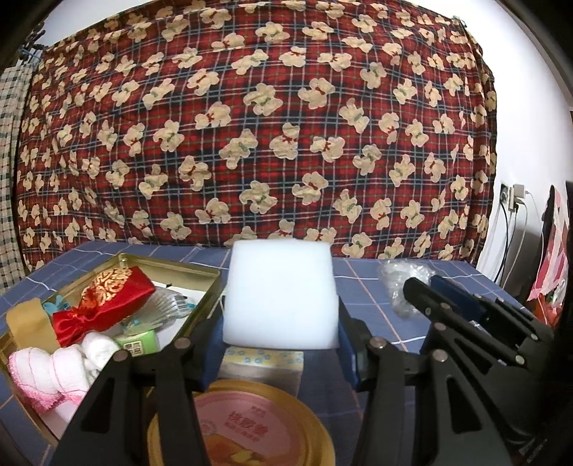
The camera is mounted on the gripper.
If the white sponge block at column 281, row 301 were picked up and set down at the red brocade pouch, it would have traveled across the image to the left.
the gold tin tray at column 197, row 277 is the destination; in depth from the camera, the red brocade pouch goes farther
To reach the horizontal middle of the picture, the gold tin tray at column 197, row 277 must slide right.
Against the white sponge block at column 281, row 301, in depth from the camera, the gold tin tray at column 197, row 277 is farther.
